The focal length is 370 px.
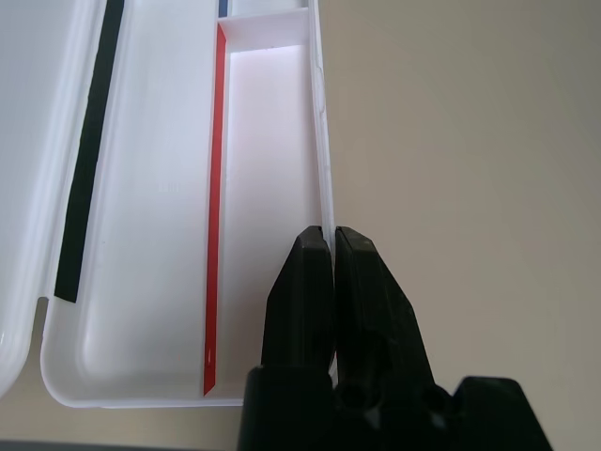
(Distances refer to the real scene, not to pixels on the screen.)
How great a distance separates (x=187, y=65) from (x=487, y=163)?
134 millimetres

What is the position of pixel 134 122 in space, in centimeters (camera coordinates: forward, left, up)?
(15.7, 7.0, 4.4)

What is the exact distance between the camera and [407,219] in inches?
5.64

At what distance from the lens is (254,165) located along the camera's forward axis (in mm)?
152

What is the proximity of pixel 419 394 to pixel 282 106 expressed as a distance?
0.131 meters

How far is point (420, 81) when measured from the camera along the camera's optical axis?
0.535ft

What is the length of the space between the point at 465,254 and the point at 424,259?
1.5 centimetres

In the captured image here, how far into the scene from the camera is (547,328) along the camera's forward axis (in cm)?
12.7

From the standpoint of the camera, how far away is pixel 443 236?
14.0 cm

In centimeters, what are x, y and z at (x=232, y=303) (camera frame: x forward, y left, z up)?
(13.1, 2.4, -2.7)

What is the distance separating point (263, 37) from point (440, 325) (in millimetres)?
141

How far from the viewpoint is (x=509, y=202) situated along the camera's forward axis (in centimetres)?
14.2

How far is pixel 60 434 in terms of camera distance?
0.132 metres

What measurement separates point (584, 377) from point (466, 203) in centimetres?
6.9

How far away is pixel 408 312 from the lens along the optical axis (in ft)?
0.266

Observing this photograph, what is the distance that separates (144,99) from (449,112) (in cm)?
13.1

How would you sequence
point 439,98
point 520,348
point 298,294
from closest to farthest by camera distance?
1. point 298,294
2. point 520,348
3. point 439,98

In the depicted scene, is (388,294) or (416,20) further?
(416,20)

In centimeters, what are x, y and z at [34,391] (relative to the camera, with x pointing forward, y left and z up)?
(13.4, 9.6, -5.9)

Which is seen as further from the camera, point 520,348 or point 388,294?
point 520,348

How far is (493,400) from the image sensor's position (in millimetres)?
60

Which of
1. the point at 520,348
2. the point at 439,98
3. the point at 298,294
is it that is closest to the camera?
the point at 298,294
